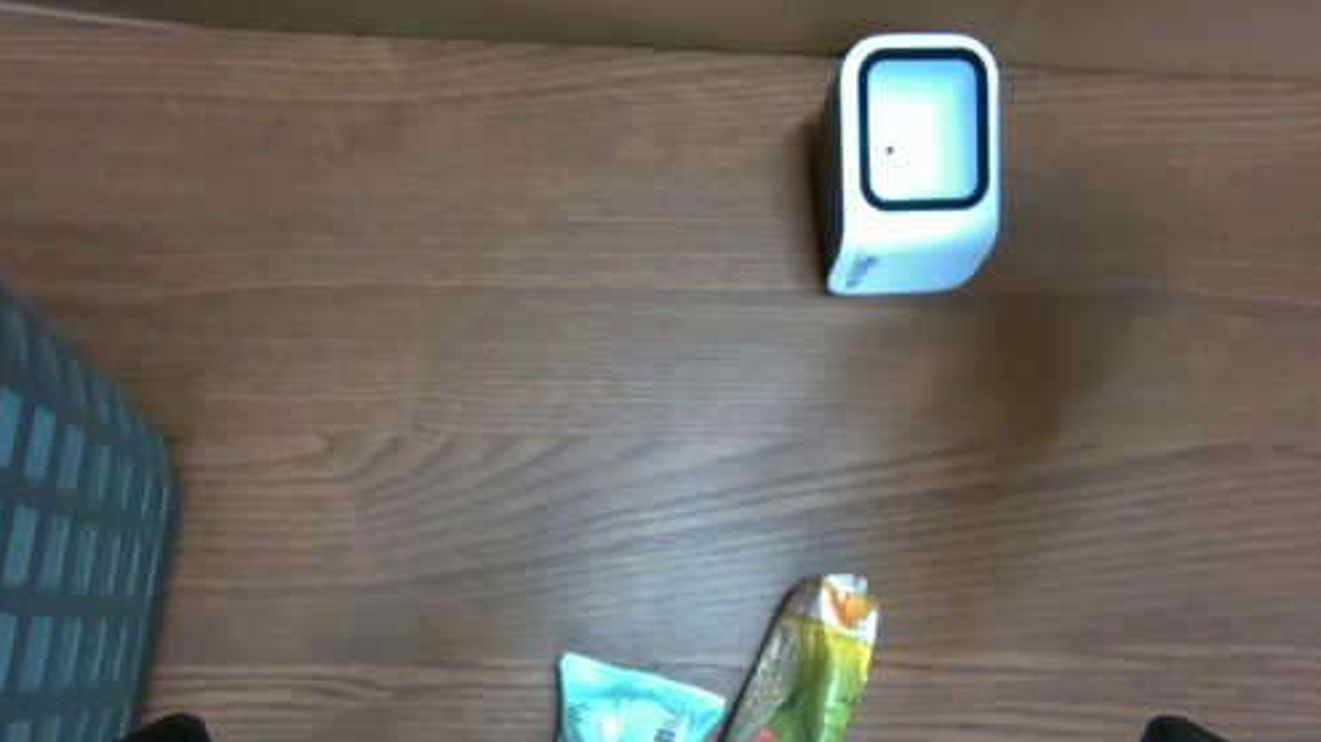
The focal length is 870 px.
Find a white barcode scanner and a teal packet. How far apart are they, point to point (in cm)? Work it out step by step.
White barcode scanner: at (906, 161), depth ≈ 46.6 cm
Teal packet: at (639, 719), depth ≈ 43.2 cm
Difference in the image plane ≈ 32.3 cm
Depth difference = 46.6 − 43.2 = 3.4 cm
Total distance = √(difference in the image plane² + depth difference²) = √(32.3² + 3.4²) = 32.5 cm
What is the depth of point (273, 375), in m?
0.482
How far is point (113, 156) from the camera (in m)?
0.501
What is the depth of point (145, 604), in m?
0.418
